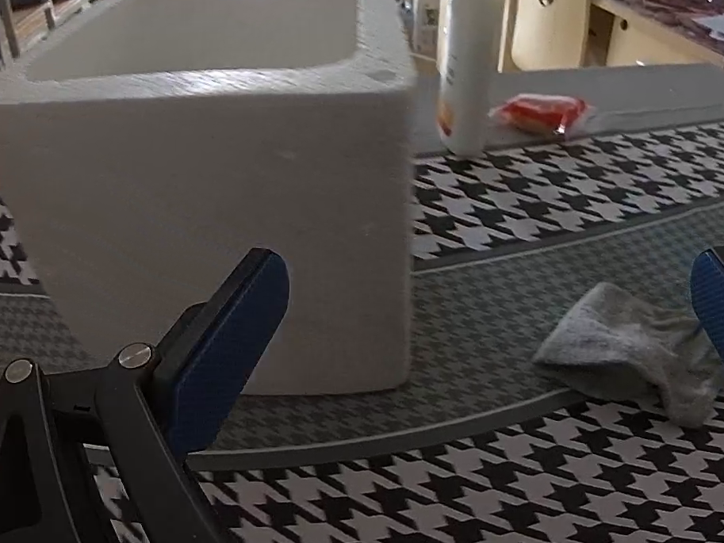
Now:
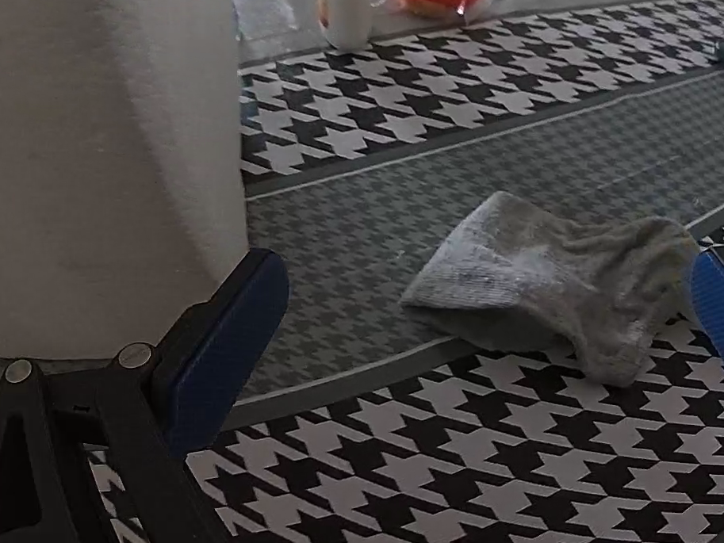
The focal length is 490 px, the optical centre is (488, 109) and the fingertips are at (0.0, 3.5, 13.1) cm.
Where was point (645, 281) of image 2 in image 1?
[714, 350]
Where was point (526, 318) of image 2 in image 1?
[631, 372]
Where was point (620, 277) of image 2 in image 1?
[694, 347]
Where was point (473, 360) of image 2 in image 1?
[584, 405]
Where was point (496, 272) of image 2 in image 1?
[610, 338]
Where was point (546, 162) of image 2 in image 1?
[635, 261]
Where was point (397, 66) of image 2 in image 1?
[509, 174]
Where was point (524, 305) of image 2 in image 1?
[631, 361]
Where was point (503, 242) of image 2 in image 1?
[608, 319]
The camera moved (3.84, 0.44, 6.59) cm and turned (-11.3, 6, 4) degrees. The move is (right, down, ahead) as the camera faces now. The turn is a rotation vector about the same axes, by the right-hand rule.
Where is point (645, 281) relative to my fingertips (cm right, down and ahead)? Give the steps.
Same point in image 1: (714, 350)
Lens distortion: too large to triangulate
Depth by eye ≈ 18.2 cm
Right of the camera ≈ 6.4 cm
Down from the camera ≈ 6.9 cm
Offset = (right, down, depth) - fingertips = (6.4, 6.9, 18.2) - (0.0, 3.5, 13.1) = (6.4, 3.4, 5.1) cm
Would the fingertips close on that exact spot? no
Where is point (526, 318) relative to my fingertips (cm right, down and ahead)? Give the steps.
Same point in image 1: (631, 372)
Lens distortion: too large to triangulate
Depth by eye ≈ 17.5 cm
Right of the camera ≈ 1.5 cm
Down from the camera ≈ 8.0 cm
Offset = (right, down, depth) - fingertips = (1.5, 8.0, 17.5) - (0.0, 3.5, 13.1) = (1.5, 4.5, 4.4) cm
Would the fingertips close on that exact spot? no
